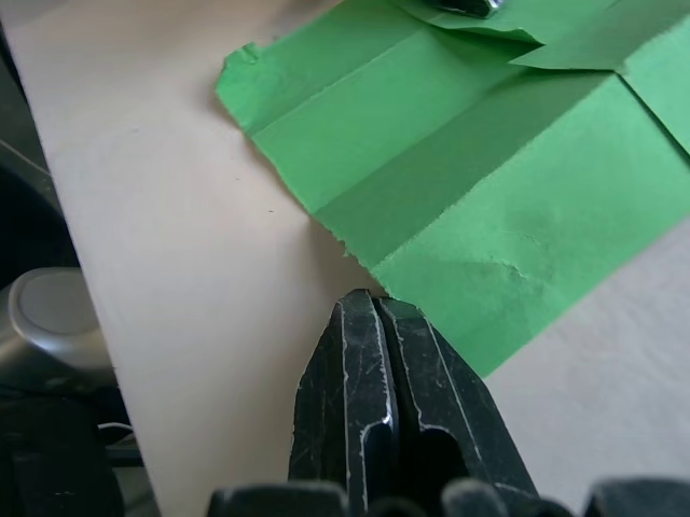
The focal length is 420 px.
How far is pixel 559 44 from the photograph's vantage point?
128 millimetres

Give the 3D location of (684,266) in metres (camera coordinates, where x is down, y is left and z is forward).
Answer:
(0.003, -0.082, 0.101)

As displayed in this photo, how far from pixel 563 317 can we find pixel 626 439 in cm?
2.9

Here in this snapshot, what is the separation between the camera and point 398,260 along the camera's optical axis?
3.70 inches

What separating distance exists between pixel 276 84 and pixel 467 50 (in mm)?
66

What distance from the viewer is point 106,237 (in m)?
0.132

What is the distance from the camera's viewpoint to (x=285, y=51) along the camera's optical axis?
0.155m

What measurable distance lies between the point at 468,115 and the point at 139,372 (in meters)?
0.117

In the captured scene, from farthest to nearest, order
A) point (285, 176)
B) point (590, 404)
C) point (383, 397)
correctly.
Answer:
point (285, 176) > point (590, 404) > point (383, 397)

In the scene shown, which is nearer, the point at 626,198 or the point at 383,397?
the point at 383,397

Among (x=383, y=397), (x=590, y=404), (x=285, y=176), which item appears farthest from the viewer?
(x=285, y=176)

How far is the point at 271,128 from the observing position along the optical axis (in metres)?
0.139

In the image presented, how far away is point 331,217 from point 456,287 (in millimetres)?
40

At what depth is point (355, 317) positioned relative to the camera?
7.6 cm

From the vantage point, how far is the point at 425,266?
9.5 centimetres

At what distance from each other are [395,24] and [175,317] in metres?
0.125

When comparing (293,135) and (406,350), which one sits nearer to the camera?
(406,350)

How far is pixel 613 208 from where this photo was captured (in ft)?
0.335

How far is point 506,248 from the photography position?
0.350 feet

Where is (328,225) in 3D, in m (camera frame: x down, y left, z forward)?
(-0.008, 0.005, 0.115)

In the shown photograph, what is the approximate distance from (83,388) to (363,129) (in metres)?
0.299

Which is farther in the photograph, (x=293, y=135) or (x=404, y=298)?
(x=293, y=135)

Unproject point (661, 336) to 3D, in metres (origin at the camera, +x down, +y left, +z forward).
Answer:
(0.019, -0.073, 0.096)
